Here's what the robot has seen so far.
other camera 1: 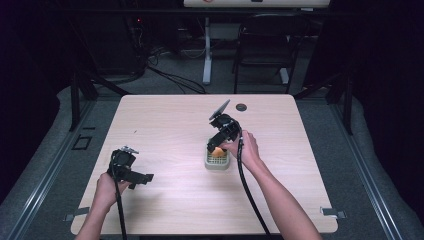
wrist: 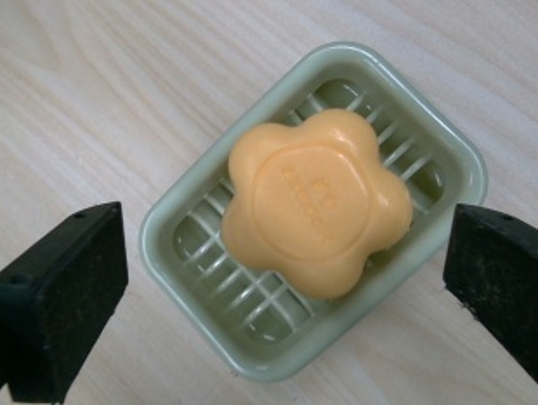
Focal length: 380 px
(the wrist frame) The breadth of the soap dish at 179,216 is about 121 millimetres.
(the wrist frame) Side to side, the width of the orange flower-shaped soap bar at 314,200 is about 63 millimetres.
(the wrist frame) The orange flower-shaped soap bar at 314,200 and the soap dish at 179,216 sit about 63 millimetres from each other.
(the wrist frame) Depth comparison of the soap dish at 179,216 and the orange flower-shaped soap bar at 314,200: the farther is the soap dish.
